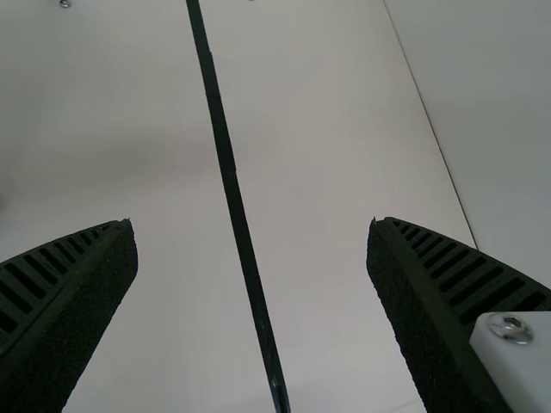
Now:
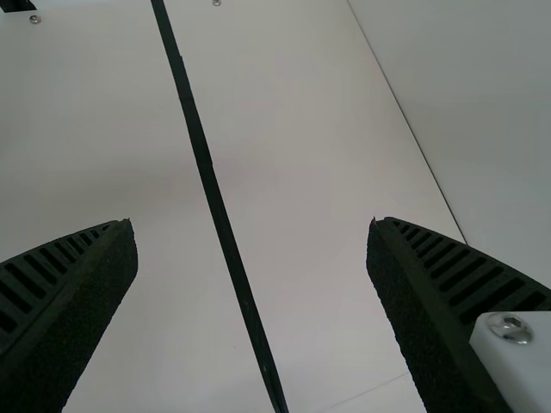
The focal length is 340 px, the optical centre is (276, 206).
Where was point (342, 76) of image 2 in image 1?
[374, 87]
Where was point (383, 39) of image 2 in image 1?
[420, 52]
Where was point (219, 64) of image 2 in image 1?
[250, 65]
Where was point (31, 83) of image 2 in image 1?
[58, 71]
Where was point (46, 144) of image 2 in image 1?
[69, 136]
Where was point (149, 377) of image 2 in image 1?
[158, 384]
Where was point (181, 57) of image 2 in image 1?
[210, 53]
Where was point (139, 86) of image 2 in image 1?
[167, 82]
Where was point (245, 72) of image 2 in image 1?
[276, 76]
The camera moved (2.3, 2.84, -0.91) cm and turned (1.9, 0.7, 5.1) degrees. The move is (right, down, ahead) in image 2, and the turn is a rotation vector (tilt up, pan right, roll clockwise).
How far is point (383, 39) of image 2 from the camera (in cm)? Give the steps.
Same point in image 1: (420, 52)
Lens distortion: small
Without the rotation = (420, 52) rotated by (-1.9, -0.7, -5.1) degrees = (400, 54)
Disparity in x = 400 - 383 = 17 px
Pixels from centre = 400 - 276 = 124 px
Depth = (focal length × move right - pixels from centre × move ahead) / disparity = (340 × 2.3 - 124 × (-0.91)) / 17 = (782 - (-112.84)) / 17 = 894.84 / 17 = 52.6 cm
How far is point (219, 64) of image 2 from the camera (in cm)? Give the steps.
Same point in image 1: (250, 65)
Lens distortion: small
Without the rotation = (250, 65) rotated by (-1.9, -0.7, -5.1) degrees = (234, 81)
Disparity in y = 81 - 64 = 17 px
Pixels from centre = 81 - 206 = -125 px
Depth = (focal length × move down - pixels from centre × move ahead) / disparity = (340 × 2.84 - (-125) × (-0.91)) / 17 = (965.6 - 113.75) / 17 = 851.85 / 17 = 50.1 cm
